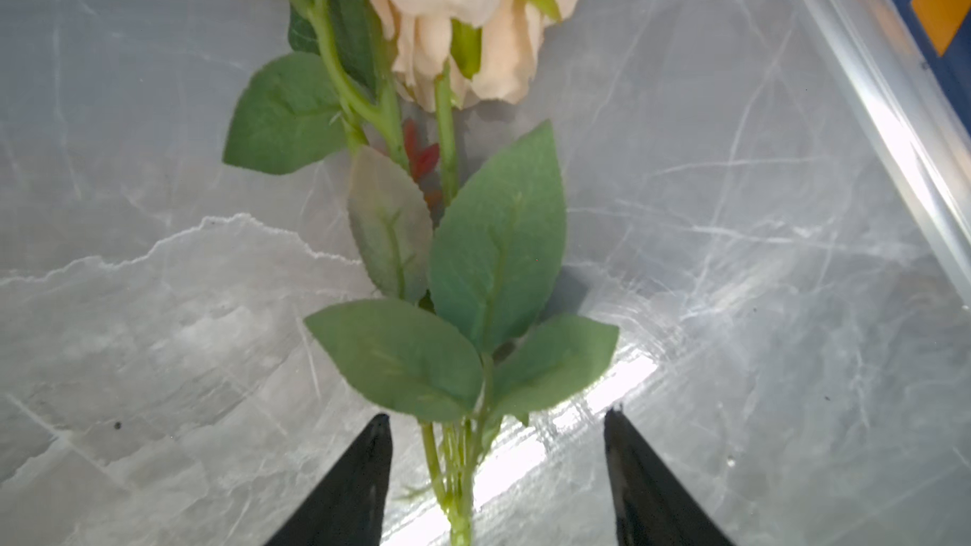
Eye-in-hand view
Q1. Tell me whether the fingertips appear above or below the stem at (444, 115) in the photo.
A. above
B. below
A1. B.

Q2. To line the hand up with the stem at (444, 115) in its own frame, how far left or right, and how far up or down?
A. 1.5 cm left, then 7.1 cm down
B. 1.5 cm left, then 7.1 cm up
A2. B.

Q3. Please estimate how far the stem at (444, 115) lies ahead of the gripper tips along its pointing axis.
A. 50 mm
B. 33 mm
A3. B.

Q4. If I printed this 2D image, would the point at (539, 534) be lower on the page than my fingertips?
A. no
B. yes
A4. B.

